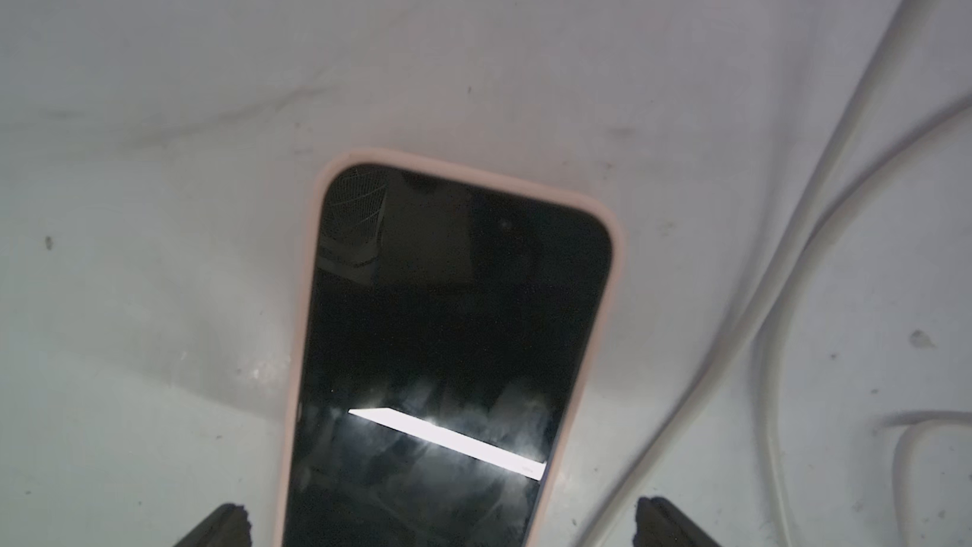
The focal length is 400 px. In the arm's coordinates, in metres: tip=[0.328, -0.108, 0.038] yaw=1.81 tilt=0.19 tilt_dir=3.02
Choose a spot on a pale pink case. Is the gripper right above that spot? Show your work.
Pale pink case: at (394, 159)
Where the gripper would land: (423, 452)
Error right in the image ~ -0.006 m
Error up in the image ~ 0.077 m
Image right, in the arm's axes = (cos(yaw), sin(yaw)) = (cos(1.81), sin(1.81)) = (-0.237, 0.972)
Image up, in the arm's axes = (-sin(yaw), cos(yaw)) = (-0.972, -0.237)
Move = error right * image right + error up * image up = -0.006 * (-0.237, 0.972) + 0.077 * (-0.972, -0.237) = (-0.073, -0.024) m
Target = tip + move = (0.328, -0.108) + (-0.073, -0.024) = (0.255, -0.132) m
Length of the move = sqrt((-0.073)**2 + (-0.024)**2) = 0.077 m
Lined up (within 0.02 m)? 0.077 >= 0.02, so no
